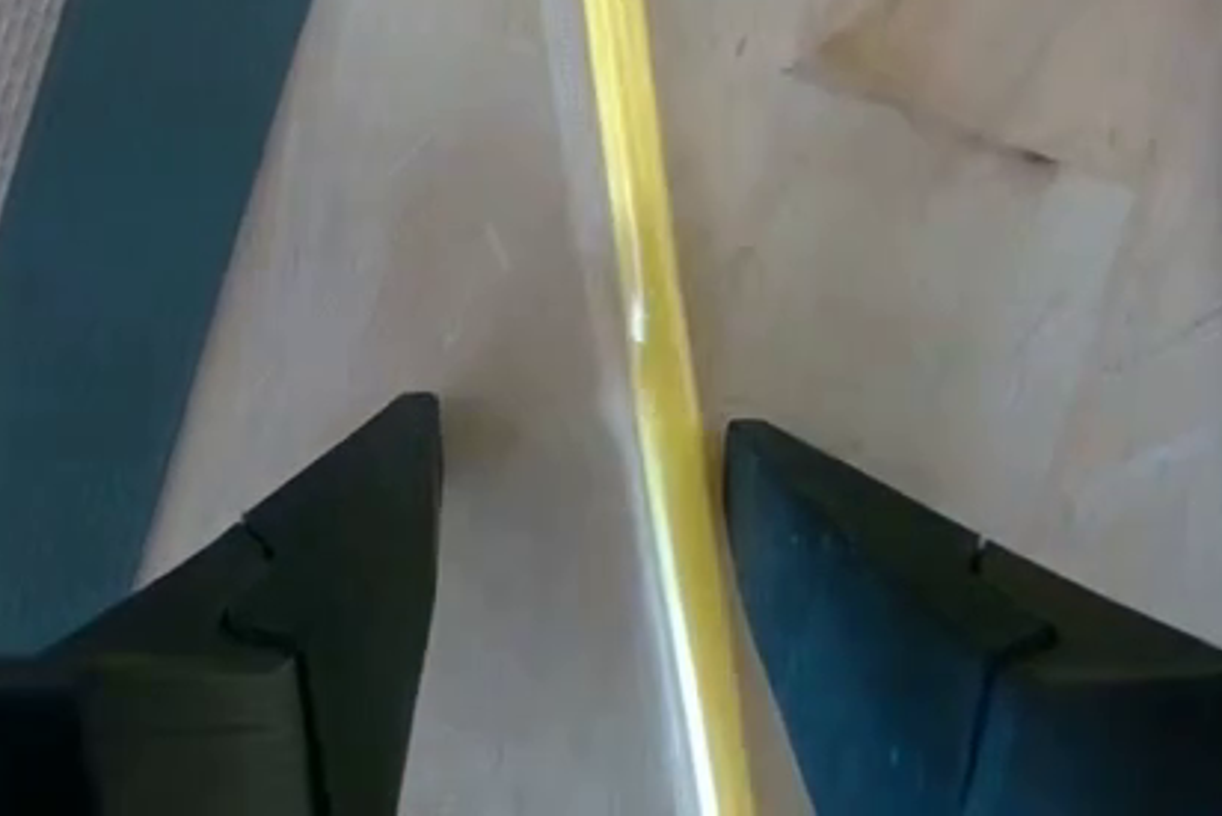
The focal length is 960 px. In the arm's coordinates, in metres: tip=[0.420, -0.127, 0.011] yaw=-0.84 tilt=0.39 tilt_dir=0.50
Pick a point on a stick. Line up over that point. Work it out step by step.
Stick: at (630, 221)
Going straight down, the gripper lands at: (580, 457)
Offset right in the picture ≈ 0.005 m
Offset up in the picture ≈ 0.026 m
Picture right, in the arm's axes = (cos(yaw), sin(yaw)) = (cos(-0.84), sin(-0.84)) = (0.667, -0.745)
Picture up, in the arm's axes = (-sin(yaw), cos(yaw)) = (0.745, 0.667)
Move = offset right × picture right + offset up × picture up = 0.005 × (0.667, -0.745) + 0.026 × (0.745, 0.667) = (0.023, 0.014) m
New position = tip + move = (0.420, -0.127) + (0.023, 0.014) = (0.443, -0.113) m
Distance to move = √(0.023² + 0.014²) = 0.027 m
Lined up before the move (within 0.02 m)? 0.027 ≥ 0.02, so no
